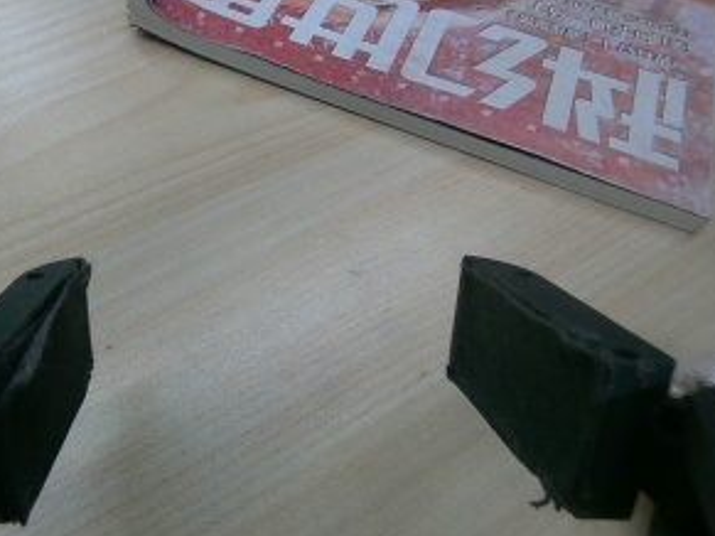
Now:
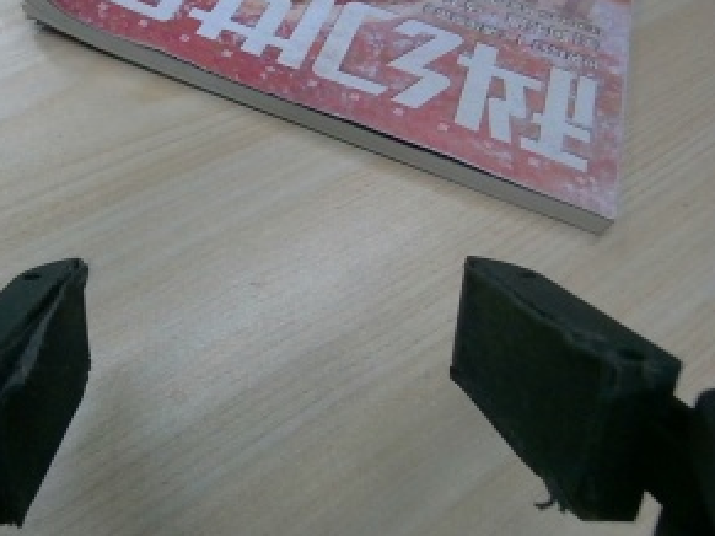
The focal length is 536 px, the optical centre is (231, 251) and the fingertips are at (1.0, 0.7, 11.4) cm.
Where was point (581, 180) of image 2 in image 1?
[673, 179]
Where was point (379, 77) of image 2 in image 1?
[466, 80]
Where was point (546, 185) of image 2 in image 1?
[637, 183]
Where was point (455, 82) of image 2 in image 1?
[541, 84]
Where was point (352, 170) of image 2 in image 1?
[441, 168]
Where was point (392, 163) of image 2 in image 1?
[480, 162]
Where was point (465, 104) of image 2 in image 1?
[552, 105]
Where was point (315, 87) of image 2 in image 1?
[404, 89]
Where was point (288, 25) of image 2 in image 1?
[375, 31]
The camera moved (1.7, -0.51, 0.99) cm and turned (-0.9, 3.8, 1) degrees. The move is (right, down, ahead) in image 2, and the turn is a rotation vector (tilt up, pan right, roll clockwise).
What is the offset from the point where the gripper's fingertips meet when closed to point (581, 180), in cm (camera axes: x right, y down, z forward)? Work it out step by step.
Match in image 1: (673, 179)
Lens distortion: small
Corrected for the turn = (673, 179) rotated by (0.9, -3.8, -1) degrees = (616, 167)
Disparity in x = 616 - 581 = 35 px
Pixels from centre = 616 - 231 = 385 px
Depth = (focal length * move right - pixels from centre * move ahead) / disparity = (536 * 1.7 - 385 * 0.99) / 35 = (911.2 - 381.15) / 35 = 530.05 / 35 = 15.1 cm
Right of the camera = (x - centre x) * depth / focal length = (581 - 231) * 15.1 / 536 = 9.9 cm
Down from the camera = (y - centre y) * depth / focal length = (180 - 251) * 15.1 / 536 = -2.0 cm
Offset = (right, down, depth) - fingertips = (9.9, -2.0, 15.1) - (1.0, 0.7, 11.4) = (8.9, -2.7, 3.7) cm
Would the fingertips close on that exact spot? no
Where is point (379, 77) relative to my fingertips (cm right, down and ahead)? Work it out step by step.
Match in image 1: (466, 80)
Lens distortion: small
Corrected for the turn = (466, 80) rotated by (0.9, -3.8, -1) degrees = (423, 72)
Disparity in x = 423 - 379 = 44 px
Pixels from centre = 423 - 231 = 192 px
Depth = (focal length * move right - pixels from centre * move ahead) / disparity = (536 * 1.7 - 192 * 0.99) / 44 = (911.2 - 190.08) / 44 = 721.12 / 44 = 16.4 cm
Right of the camera = (x - centre x) * depth / focal length = (379 - 231) * 16.4 / 536 = 4.5 cm
Down from the camera = (y - centre y) * depth / focal length = (77 - 251) * 16.4 / 536 = -5.3 cm
Offset = (right, down, depth) - fingertips = (4.5, -5.3, 16.4) - (1.0, 0.7, 11.4) = (3.5, -6.0, 5.0) cm
Would the fingertips close on that exact spot? no
